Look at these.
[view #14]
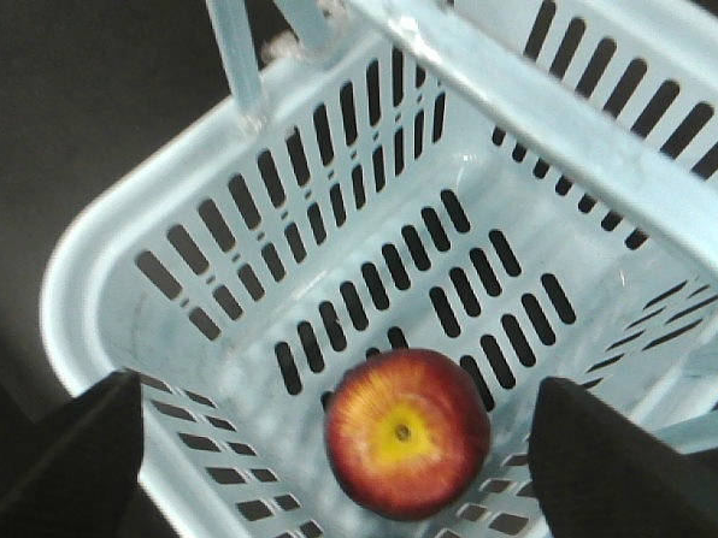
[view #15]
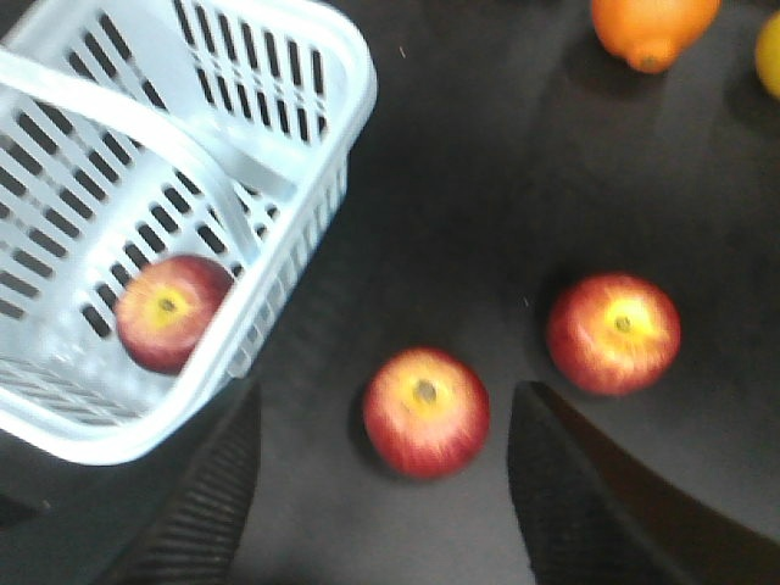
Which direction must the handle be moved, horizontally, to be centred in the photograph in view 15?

right

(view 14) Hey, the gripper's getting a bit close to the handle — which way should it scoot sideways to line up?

right

